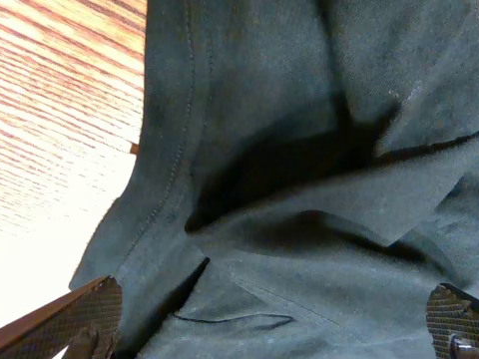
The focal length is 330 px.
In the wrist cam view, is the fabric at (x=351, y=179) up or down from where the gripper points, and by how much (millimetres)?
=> 7 up
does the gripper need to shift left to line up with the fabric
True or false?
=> False.
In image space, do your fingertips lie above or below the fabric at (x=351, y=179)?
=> Below.
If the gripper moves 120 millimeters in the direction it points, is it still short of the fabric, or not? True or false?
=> False.
